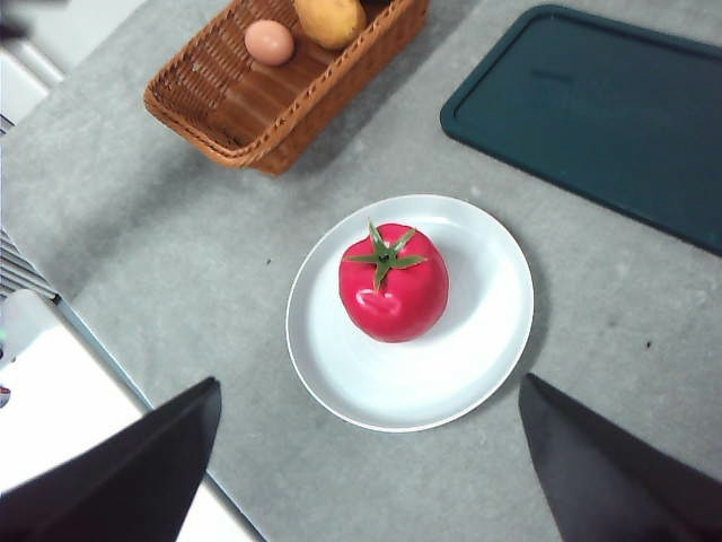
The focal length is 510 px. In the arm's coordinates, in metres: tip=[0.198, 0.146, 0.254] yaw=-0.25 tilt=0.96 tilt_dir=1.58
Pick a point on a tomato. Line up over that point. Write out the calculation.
Tomato: at (393, 283)
Going straight down, the gripper lands at: (500, 506)
Error right in the picture ≈ -0.044 m
Error up in the picture ≈ 0.126 m
Picture right, in the arm's axes = (cos(yaw), sin(yaw)) = (cos(-0.25), sin(-0.25)) = (0.969, -0.247)
Picture up, in the arm's axes = (-sin(yaw), cos(yaw)) = (0.247, 0.969)
Move = error right × picture right + error up × picture up = -0.044 × (0.969, -0.247) + 0.126 × (0.247, 0.969) = (-0.012, 0.133) m
Target = tip + move = (0.198, 0.146) + (-0.012, 0.133) = (0.186, 0.279) m
Distance to move = √((-0.012)² + 0.133²) = 0.134 m
Lined up before moving (within 0.02 m)? 0.134 ≥ 0.02, so no
